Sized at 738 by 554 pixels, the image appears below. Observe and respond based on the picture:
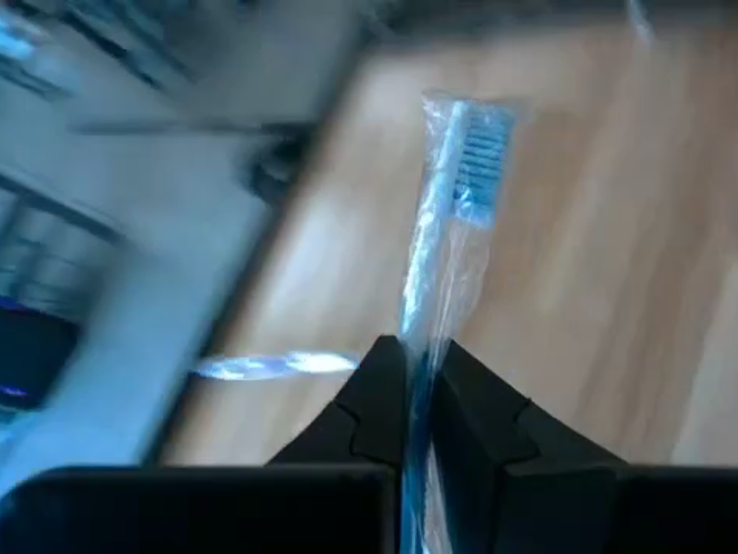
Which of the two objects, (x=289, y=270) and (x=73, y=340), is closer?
(x=289, y=270)

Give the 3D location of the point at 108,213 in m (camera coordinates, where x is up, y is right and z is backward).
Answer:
(0.402, -1.641, -3.097)

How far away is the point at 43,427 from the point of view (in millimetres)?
2501

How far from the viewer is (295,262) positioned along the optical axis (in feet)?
1.630

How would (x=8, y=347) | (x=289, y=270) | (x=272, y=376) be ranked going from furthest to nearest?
(x=8, y=347), (x=289, y=270), (x=272, y=376)

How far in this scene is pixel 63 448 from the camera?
7.555 feet

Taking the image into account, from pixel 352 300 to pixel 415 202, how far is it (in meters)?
0.101

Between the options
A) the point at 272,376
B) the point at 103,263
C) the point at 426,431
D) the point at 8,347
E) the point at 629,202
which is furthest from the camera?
the point at 103,263

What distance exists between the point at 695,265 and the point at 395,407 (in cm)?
28.2

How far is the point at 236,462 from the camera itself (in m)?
0.433

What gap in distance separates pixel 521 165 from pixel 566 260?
9.3 centimetres

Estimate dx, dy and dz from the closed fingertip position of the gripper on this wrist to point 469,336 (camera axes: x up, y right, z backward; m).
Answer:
(-0.022, 0.062, -0.243)

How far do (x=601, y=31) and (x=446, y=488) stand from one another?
16.73 inches

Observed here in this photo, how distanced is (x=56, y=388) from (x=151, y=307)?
79.6 cm

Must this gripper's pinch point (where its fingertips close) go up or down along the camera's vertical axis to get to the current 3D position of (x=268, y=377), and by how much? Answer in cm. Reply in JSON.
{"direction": "down", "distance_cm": 7.2}

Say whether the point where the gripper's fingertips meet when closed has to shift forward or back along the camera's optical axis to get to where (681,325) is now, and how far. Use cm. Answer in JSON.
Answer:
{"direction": "forward", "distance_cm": 16.8}

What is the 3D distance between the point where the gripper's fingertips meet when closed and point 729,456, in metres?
0.224

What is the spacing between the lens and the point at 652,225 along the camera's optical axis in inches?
12.18

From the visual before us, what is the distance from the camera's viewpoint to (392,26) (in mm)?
553

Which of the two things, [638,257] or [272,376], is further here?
[272,376]

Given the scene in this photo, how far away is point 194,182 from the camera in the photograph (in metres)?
2.670

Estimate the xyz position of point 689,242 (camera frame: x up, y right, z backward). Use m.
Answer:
(0.020, 0.188, -0.293)

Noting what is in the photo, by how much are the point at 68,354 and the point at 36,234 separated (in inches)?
27.48

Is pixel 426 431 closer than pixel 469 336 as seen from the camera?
Yes

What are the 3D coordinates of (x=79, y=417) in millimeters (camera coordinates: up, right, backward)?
(-672, -1386, -2336)

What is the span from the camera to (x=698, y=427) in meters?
0.254

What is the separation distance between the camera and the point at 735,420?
0.246 metres
